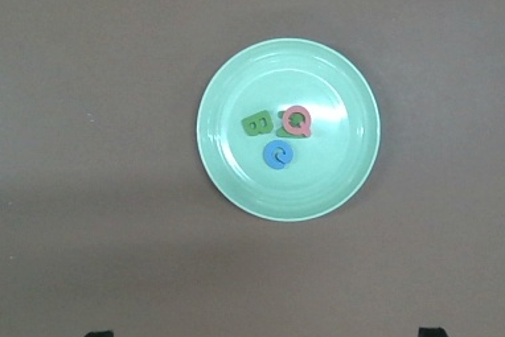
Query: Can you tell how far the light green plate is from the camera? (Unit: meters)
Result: 0.573 m
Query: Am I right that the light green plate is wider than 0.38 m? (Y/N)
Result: N
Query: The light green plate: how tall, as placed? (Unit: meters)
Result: 0.016 m
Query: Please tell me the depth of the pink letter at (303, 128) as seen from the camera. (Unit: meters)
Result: 0.569 m
